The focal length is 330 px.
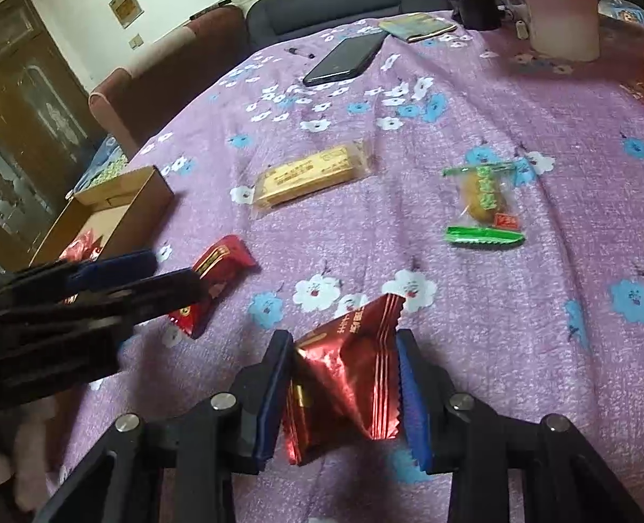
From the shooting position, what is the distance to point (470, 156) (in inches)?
7.02

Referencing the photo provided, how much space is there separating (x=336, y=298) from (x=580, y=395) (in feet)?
0.39

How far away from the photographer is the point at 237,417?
76 millimetres

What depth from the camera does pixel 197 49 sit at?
4.180 feet

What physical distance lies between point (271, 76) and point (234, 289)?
39.4cm

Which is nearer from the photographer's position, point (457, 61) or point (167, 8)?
point (457, 61)

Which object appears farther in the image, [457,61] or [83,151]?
[83,151]

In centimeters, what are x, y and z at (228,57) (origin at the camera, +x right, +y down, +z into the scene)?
(-50.7, -106.1, 143.7)

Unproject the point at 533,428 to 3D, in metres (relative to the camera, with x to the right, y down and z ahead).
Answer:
(0.056, 0.045, 0.066)

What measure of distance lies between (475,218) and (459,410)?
106mm

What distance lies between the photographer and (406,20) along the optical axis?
15.67 inches

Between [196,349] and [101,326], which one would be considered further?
[196,349]

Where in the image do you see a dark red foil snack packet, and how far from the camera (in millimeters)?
[346, 383], 105 millimeters

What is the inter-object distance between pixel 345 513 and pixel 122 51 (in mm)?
3042

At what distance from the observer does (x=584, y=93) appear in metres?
0.18

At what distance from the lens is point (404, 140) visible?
21.8 centimetres

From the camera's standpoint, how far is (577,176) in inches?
5.71

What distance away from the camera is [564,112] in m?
0.17
